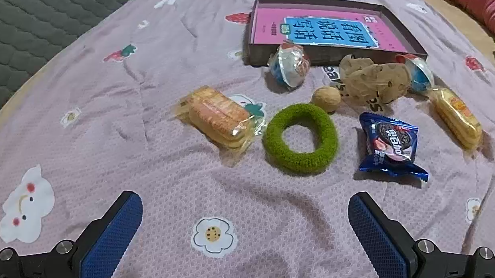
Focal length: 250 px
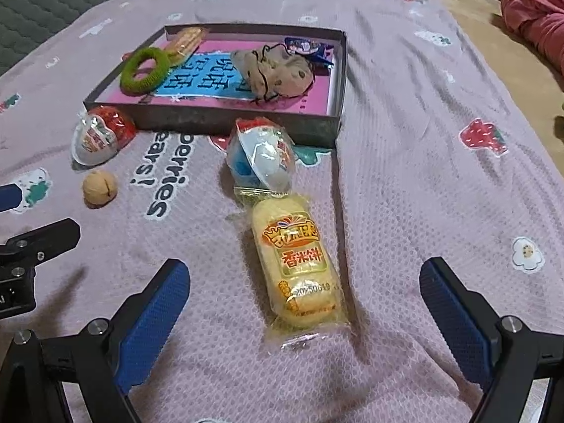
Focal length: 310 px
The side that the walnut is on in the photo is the left.
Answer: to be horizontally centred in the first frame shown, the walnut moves left.
